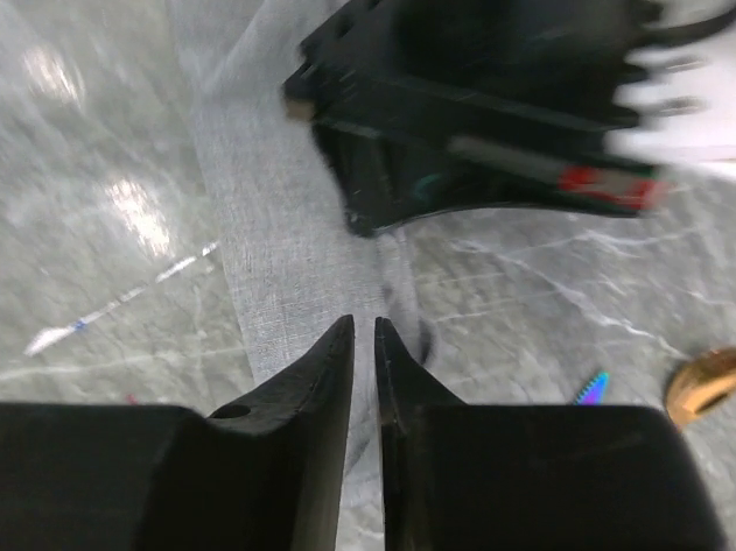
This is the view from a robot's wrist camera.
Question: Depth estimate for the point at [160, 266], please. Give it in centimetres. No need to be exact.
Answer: 21 centimetres.

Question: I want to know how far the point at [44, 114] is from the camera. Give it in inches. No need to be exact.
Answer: 8 inches.

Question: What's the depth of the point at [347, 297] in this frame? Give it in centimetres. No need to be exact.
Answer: 23 centimetres.

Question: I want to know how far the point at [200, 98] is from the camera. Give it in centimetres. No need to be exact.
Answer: 21 centimetres.

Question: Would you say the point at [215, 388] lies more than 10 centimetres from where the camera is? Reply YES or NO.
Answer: YES.

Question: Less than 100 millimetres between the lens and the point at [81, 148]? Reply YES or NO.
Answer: NO.

